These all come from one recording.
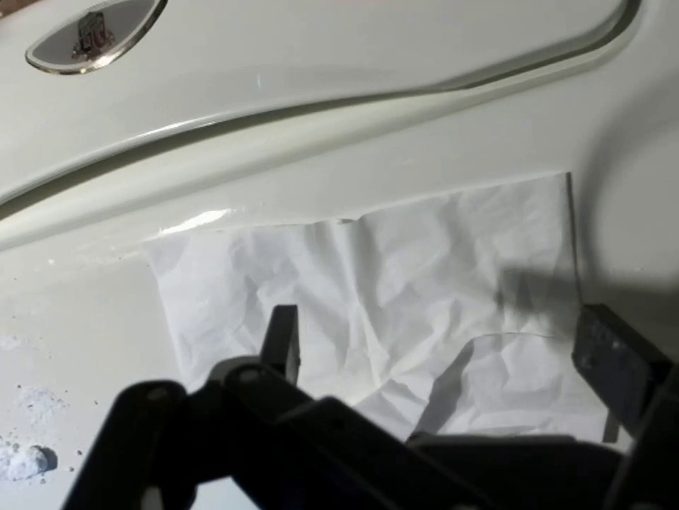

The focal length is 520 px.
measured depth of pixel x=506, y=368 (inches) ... 10.2
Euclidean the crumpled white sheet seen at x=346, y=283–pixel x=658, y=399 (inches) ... 6.7
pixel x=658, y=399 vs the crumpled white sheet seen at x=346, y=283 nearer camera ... pixel x=658, y=399
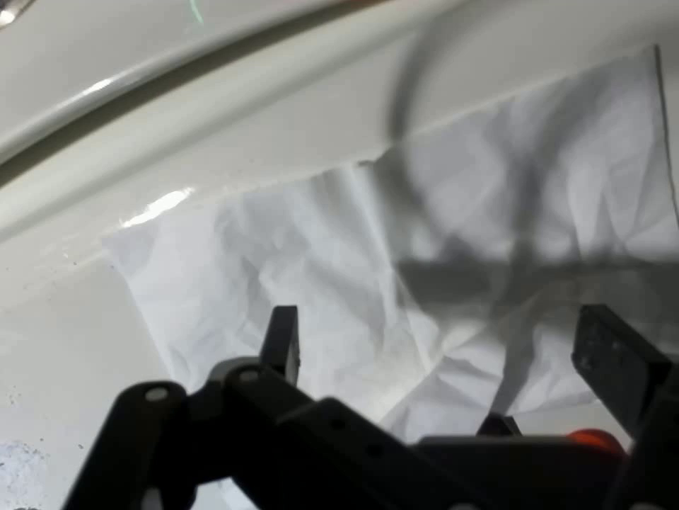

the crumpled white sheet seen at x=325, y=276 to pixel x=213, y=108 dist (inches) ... 3.0
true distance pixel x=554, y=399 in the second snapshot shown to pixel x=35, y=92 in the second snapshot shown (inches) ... 9.8
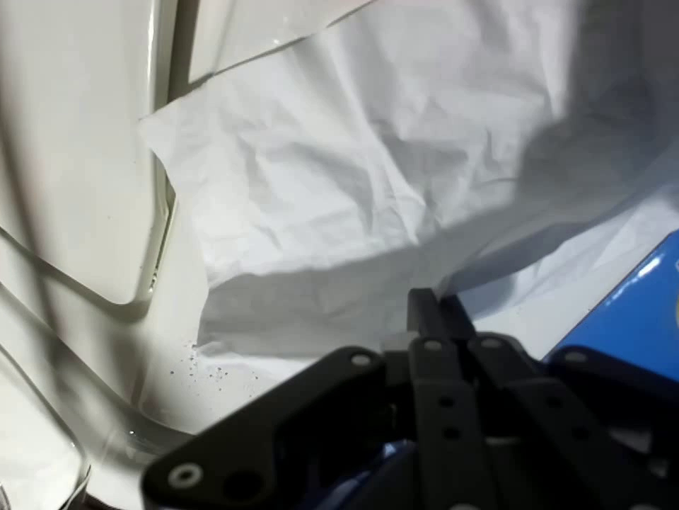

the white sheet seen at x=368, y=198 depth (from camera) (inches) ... 7.8
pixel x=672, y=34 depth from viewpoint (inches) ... 7.1
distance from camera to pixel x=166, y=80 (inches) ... 9.1
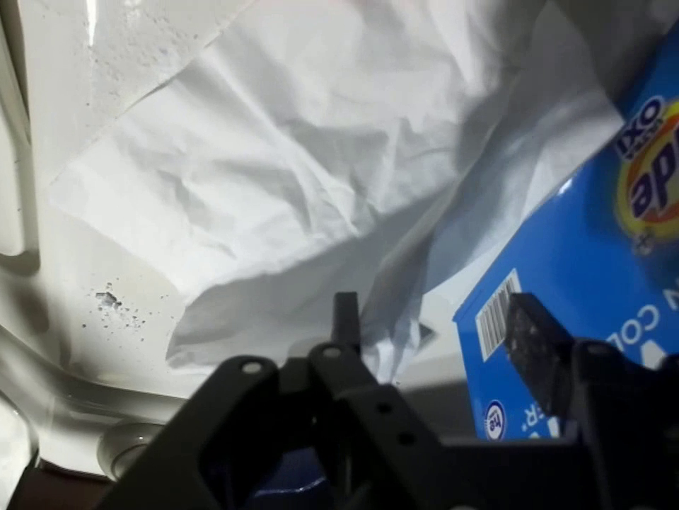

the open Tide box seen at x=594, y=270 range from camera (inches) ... 7.4
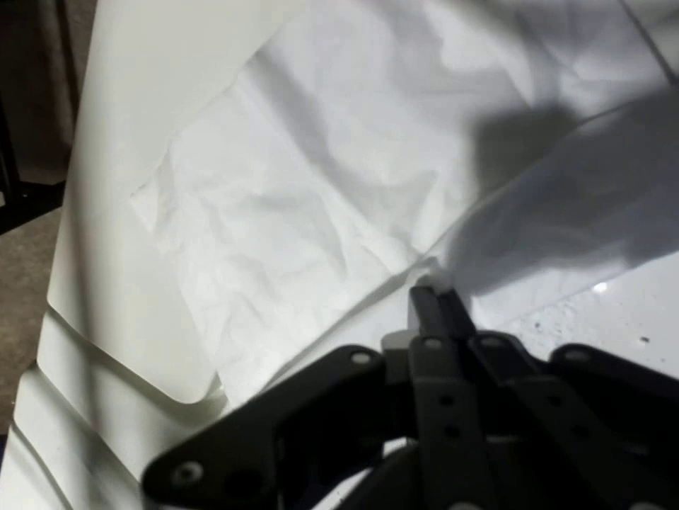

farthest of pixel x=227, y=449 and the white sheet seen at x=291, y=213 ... white sheet seen at x=291, y=213
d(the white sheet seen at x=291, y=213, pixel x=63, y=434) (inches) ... 10.3
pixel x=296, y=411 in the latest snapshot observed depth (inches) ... 3.9
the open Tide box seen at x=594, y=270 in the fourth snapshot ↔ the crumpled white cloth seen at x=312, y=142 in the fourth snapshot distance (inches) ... 4.5
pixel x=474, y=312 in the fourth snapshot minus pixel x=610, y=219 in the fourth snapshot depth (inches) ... 3.4
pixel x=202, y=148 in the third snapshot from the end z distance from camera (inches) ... 8.7
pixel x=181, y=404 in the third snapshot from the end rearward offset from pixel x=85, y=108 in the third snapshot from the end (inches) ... 4.0
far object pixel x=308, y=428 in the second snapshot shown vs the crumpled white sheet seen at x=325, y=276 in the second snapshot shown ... crumpled white sheet seen at x=325, y=276 in the second snapshot shown
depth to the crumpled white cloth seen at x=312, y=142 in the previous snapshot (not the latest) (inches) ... 7.8
